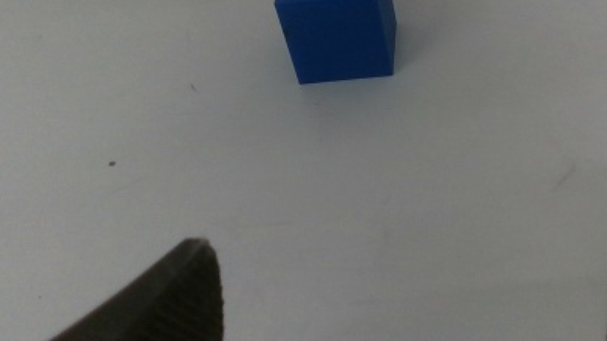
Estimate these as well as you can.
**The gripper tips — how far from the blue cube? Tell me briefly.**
22.9 cm, roughly.

